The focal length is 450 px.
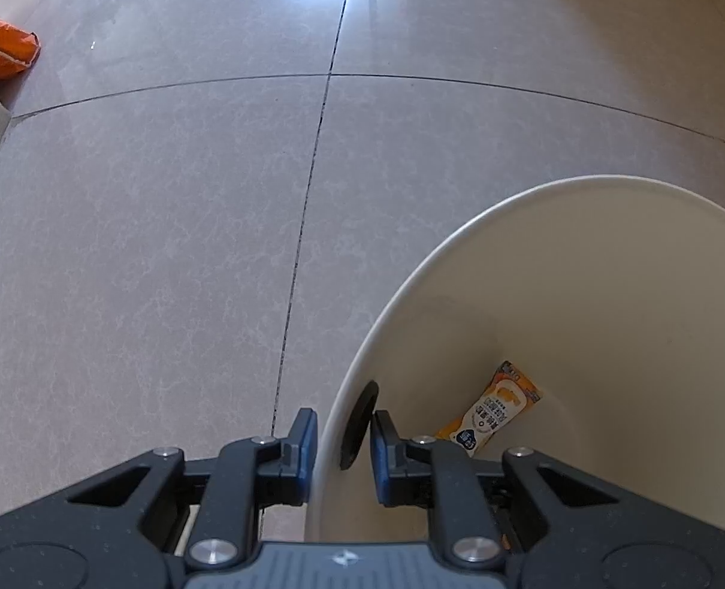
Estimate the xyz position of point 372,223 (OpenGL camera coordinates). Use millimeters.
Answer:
(10, 65, -428)

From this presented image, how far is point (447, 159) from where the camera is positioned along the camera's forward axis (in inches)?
17.53

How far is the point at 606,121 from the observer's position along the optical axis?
45.3 centimetres

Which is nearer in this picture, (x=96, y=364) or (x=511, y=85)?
(x=96, y=364)

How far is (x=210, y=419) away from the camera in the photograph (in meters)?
0.381

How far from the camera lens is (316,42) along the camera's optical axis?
0.513 metres

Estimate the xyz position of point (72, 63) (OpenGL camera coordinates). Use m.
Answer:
(-0.455, 0.379, -0.562)

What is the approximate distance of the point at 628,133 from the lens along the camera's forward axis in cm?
44.8

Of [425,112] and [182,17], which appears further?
[182,17]

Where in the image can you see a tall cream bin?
(620,247)

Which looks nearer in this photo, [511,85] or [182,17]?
[511,85]

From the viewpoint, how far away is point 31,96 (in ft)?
1.811

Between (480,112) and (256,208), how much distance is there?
0.255 m

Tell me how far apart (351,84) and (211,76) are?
0.580 ft

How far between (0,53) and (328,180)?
64.8 centimetres

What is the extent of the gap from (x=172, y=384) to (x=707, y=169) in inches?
25.25

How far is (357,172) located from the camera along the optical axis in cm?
44.7

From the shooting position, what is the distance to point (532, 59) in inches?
19.17
